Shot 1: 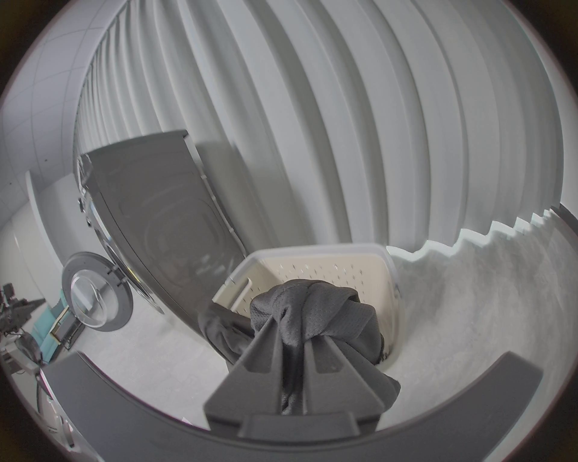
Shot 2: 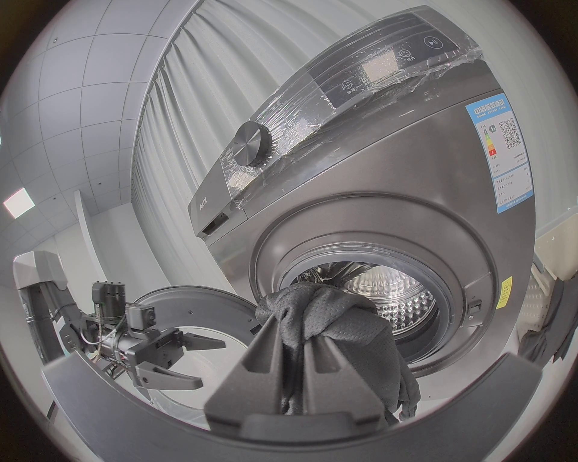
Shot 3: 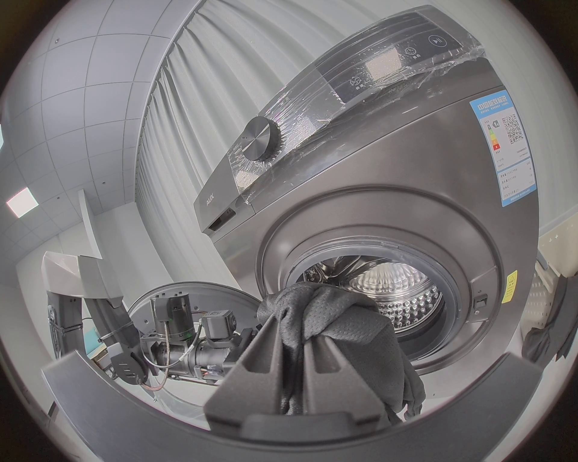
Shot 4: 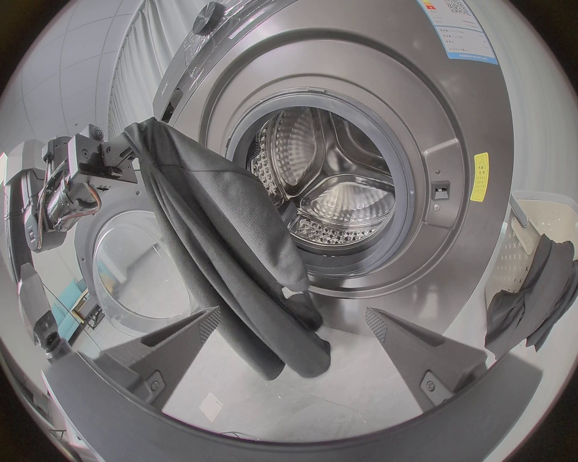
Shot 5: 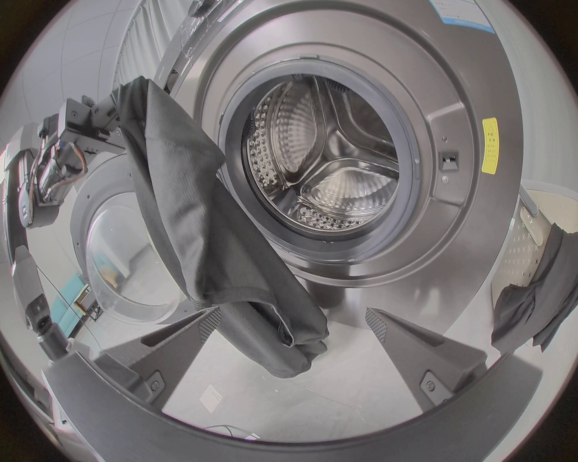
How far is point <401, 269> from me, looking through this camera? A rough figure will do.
Depth: 21 cm.
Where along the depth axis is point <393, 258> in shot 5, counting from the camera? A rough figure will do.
Depth: 21 cm.
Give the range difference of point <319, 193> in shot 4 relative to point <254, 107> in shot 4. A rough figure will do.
Point <319, 193> in shot 4 is farther by 37 cm.
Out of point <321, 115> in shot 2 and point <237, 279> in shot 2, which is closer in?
Point <321, 115> in shot 2, by the look of it.
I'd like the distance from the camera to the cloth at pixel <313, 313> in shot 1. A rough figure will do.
It's 8 cm away.
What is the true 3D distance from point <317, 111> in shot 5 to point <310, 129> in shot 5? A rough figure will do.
I'd say 6 cm.
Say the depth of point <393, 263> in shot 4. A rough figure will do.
I'd estimate 22 cm.
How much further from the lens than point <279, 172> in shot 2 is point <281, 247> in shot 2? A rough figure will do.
7 cm behind.
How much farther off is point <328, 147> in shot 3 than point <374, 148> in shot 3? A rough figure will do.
Around 2 cm deeper.
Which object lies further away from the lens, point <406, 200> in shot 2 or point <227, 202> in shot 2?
The more distant is point <227, 202> in shot 2.
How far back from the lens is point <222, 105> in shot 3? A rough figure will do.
It's 78 cm away.
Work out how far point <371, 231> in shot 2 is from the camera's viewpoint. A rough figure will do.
Around 17 cm.
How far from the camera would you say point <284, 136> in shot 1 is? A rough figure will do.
57 cm.
